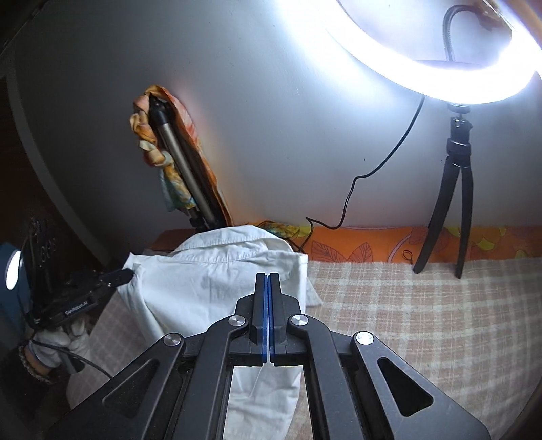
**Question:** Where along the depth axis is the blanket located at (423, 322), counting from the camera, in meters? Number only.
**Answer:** 0.179

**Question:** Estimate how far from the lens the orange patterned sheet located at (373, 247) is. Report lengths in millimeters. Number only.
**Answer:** 295

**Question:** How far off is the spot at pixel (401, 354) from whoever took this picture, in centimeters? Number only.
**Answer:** 16.4

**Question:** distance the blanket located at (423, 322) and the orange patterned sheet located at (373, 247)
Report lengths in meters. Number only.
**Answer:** 0.145

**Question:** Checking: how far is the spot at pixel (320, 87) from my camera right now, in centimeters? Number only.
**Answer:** 20.6

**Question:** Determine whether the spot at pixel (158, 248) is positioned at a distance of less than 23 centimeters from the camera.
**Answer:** No.

